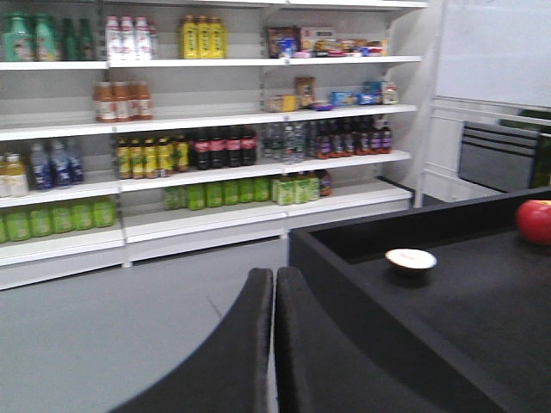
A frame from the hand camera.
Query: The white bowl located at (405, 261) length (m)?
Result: 0.08
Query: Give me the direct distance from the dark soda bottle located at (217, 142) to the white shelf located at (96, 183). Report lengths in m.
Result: 0.67
